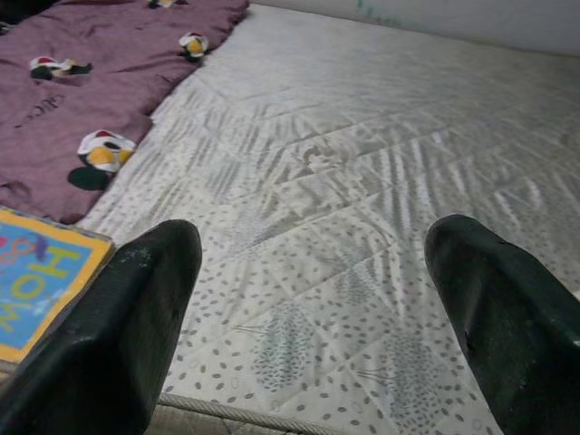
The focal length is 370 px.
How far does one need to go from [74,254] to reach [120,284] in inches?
18.43

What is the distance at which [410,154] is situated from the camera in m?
0.730

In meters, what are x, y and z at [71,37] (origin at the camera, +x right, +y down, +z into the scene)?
(-0.536, -0.436, 0.879)

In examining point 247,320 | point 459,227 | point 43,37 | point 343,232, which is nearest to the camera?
point 459,227

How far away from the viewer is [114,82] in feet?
2.453

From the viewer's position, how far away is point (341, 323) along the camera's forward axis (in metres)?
0.447

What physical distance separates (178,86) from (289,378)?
0.685 metres

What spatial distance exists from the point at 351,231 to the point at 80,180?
0.418 m

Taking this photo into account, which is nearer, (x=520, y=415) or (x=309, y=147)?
(x=520, y=415)

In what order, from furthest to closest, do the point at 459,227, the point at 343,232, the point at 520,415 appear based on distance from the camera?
the point at 343,232
the point at 459,227
the point at 520,415

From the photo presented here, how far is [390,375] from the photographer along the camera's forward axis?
1.336ft

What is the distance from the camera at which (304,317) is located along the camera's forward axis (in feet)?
1.468

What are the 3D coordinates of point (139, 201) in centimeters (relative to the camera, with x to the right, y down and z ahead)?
(-23.6, -2.5, 56.0)

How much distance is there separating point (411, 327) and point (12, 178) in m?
0.584

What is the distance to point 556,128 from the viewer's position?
895mm

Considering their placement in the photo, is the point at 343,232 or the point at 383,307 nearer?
the point at 383,307

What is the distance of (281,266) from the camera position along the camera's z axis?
49.8 cm

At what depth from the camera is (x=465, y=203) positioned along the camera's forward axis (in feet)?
2.100

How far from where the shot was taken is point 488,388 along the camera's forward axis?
7.3cm

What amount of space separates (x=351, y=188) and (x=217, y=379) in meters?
0.376

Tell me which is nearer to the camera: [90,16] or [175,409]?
[175,409]

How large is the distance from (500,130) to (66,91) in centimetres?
93.4

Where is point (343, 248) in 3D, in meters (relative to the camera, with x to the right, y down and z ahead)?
(0.072, 0.045, 0.533)
